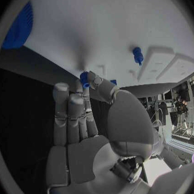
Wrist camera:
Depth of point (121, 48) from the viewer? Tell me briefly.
About 77 millimetres from the camera.
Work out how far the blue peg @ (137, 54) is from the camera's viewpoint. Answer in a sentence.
That's 70 millimetres.
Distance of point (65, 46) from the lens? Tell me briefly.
Close to 70 millimetres.
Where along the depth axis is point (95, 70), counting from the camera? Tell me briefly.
Looks like 132 millimetres.
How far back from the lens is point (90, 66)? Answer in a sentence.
It's 119 millimetres away.
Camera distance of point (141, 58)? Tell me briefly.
Maybe 68 millimetres.
